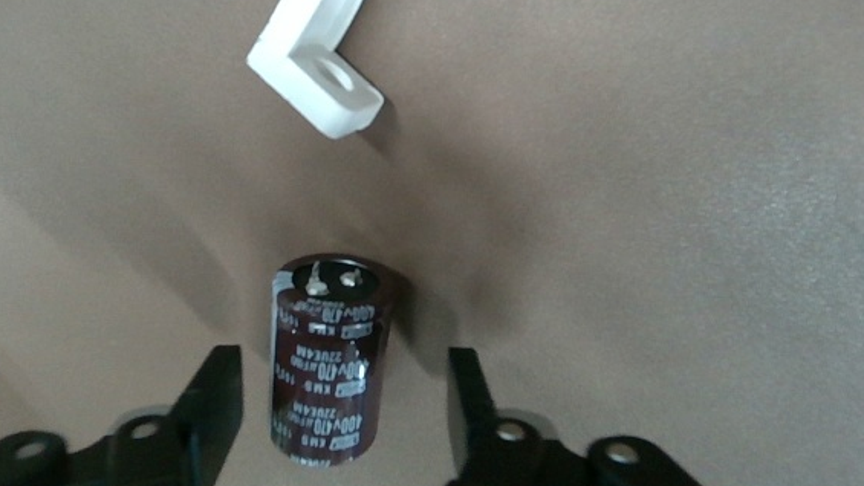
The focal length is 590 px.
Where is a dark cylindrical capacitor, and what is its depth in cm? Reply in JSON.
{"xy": [332, 297], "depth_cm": 14.3}
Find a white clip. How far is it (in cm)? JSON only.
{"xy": [294, 58], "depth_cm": 12.2}
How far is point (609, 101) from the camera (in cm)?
13.4
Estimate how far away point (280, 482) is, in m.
0.192
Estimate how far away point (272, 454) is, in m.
0.189
